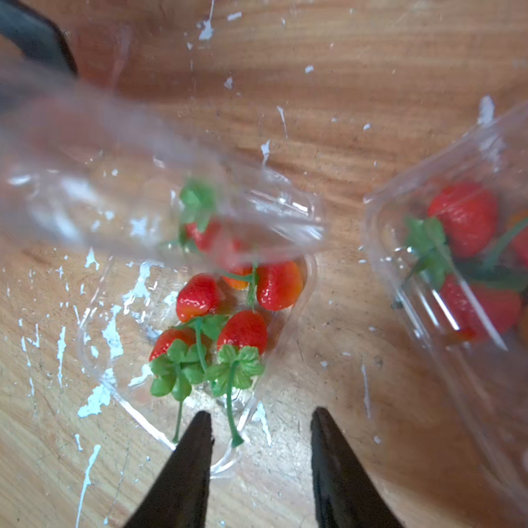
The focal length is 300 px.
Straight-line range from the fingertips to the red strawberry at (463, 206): 0.113 m.
